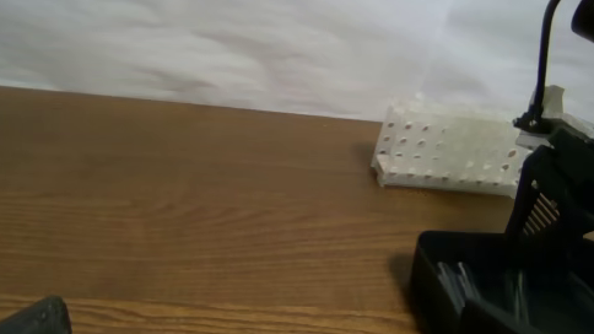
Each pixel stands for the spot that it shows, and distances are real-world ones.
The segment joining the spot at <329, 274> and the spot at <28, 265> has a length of 24.4 cm.
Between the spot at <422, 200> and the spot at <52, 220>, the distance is 39.0 cm.
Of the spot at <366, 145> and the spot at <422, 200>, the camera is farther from the spot at <366, 145>.
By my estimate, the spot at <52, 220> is 33.7 cm from the camera.
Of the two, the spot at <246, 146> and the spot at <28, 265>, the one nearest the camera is the spot at <28, 265>.
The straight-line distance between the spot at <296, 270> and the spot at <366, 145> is 27.9 cm.
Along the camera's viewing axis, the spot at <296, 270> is 33.9 cm out.
